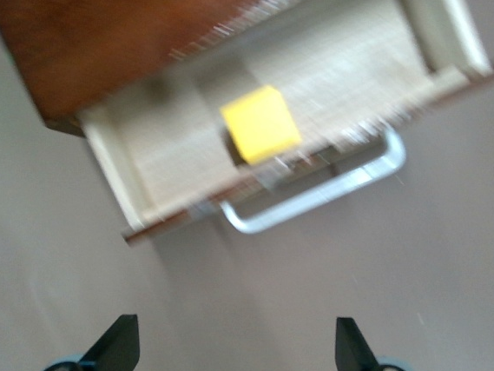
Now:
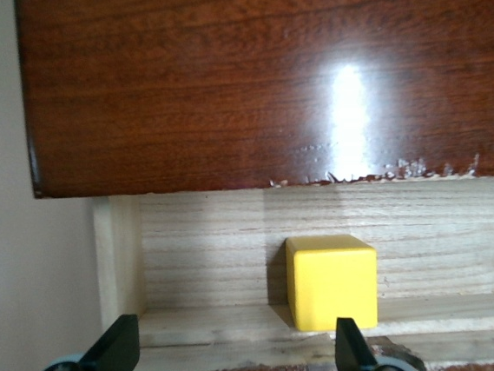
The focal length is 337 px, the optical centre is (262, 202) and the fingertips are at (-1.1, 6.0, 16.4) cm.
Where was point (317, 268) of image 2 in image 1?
[241, 116]
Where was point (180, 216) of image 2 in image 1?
[151, 134]
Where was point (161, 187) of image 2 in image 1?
[111, 87]
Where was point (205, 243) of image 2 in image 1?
[177, 148]
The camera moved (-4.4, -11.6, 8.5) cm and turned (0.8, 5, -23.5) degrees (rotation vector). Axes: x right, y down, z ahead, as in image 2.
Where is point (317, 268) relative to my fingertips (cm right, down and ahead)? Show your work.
Same point in image 1: (241, 116)
Lens distortion: small
Corrected for the turn = (241, 116) rotated by (-0.8, -5, 23.5) degrees = (247, 113)
Parallax in y = 113 − 268 = -155 px
Pixels from centre = 113 − 202 = -89 px
Depth = (focal length × move down − pixels from centre × move ahead) / parallax = (337 × (-11.6) − (-89) × 8.5) / (-155) = (-3909.2 − (-756.5)) / (-155) = -3152.7 / (-155) = 20.3 cm
Right of the camera = (x − centre x) × depth / focal length = (317 − 262) × 20.3 / 337 = 3.3 cm
Down from the camera = (y − centre y) × depth / focal length = (268 − 202) × 20.3 / 337 = 4.0 cm
From the fingertips = (right, down, depth) − fingertips = (3.3, 4.0, 20.3) − (-1.1, 6.0, 16.4) = (4.4, -2.0, 3.9) cm
Is that point where the fingertips would close? no
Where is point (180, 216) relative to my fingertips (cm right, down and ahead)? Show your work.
Same point in image 1: (151, 134)
Lens distortion: small
Corrected for the turn = (151, 134) rotated by (-0.8, -5, 23.5) degrees = (156, 91)
Parallax in y = 91 − 216 = -125 px
Pixels from centre = 91 − 202 = -111 px
Depth = (focal length × move down − pixels from centre × move ahead) / parallax = (337 × (-11.6) − (-111) × 8.5) / (-125) = (-3909.2 − (-943.5)) / (-125) = -2965.7 / (-125) = 23.7 cm
Right of the camera = (x − centre x) × depth / focal length = (180 − 262) × 23.7 / 337 = -5.8 cm
Down from the camera = (y − centre y) × depth / focal length = (216 − 202) × 23.7 / 337 = 1.0 cm
From the fingertips = (right, down, depth) − fingertips = (-5.8, 1.0, 23.7) − (-1.1, 6.0, 16.4) = (-4.7, -5.0, 7.3) cm
Is that point where the fingertips would close? no
